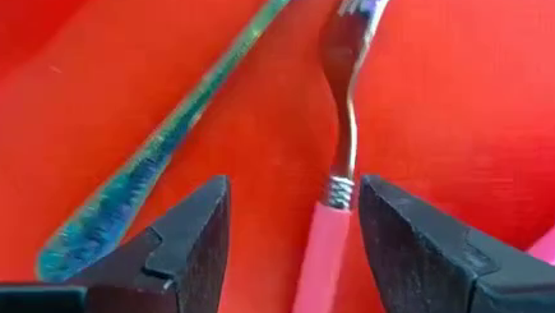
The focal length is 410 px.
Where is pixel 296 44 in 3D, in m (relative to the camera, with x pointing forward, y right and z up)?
(0.128, 0.006, 0.035)

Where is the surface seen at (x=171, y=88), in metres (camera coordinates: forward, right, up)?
(0.126, -0.033, 0.021)

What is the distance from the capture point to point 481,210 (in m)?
0.14

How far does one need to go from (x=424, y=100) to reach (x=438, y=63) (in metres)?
0.01

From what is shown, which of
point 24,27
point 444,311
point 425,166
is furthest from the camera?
point 425,166

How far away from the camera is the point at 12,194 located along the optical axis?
0.12 metres

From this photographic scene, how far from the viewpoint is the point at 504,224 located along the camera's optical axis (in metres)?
0.14

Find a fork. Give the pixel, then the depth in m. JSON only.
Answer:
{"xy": [167, 156], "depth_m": 0.125}

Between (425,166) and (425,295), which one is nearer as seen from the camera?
(425,295)

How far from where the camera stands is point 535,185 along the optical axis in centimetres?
14.1

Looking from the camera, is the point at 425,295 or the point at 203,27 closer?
the point at 425,295

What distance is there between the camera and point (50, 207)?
0.411 feet

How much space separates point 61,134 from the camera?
12.4 centimetres

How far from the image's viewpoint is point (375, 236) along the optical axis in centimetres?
9.8

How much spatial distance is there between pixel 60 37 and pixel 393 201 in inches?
4.13

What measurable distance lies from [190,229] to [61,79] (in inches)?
3.07

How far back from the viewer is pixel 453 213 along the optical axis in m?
0.14

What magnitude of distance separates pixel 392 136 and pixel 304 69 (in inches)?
1.39
